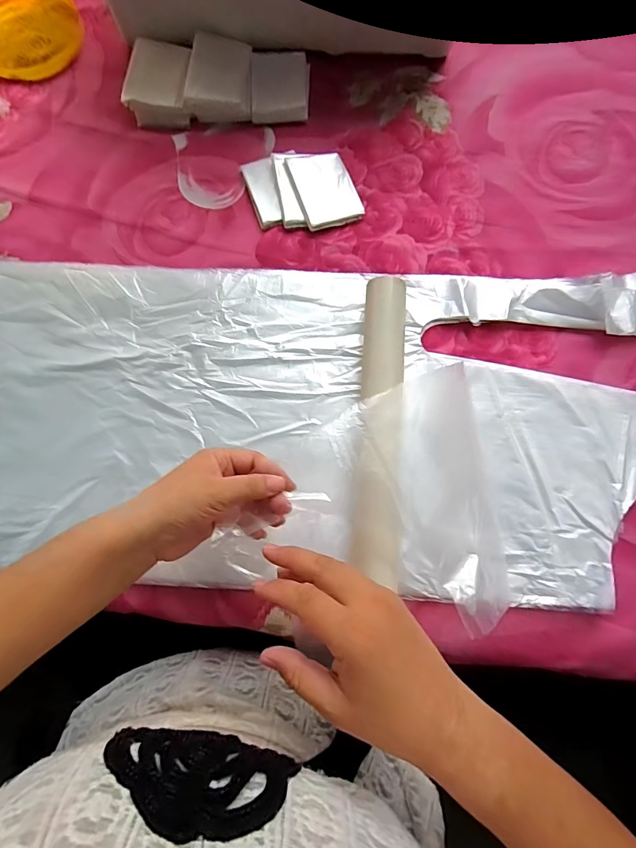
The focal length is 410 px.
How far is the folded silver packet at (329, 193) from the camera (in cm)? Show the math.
Endpoints: (311, 155), (338, 226)
True size: about 8.2 cm
Size in pixels = sqrt((338 - 311)^2 + (226 - 155)^2) = 76 px
Depth = focal length * true size / size in pixels = 410 * 8.2 / 76 = 44.2 cm
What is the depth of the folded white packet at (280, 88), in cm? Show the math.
Endpoints: (280, 52), (280, 124)
True size: about 8.4 cm
Size in pixels = 124 - 52 = 72 px
Depth = focal length * true size / size in pixels = 410 * 8.4 / 72 = 47.8 cm
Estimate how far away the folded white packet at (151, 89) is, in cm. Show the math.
Endpoints: (154, 41), (154, 128)
True size: about 10.1 cm
Size in pixels = 128 - 41 = 87 px
Depth = focal length * true size / size in pixels = 410 * 10.1 / 87 = 47.6 cm
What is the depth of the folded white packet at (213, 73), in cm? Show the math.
Endpoints: (217, 35), (217, 124)
True size: about 10.0 cm
Size in pixels = 124 - 35 = 89 px
Depth = focal length * true size / size in pixels = 410 * 10.0 / 89 = 46.1 cm
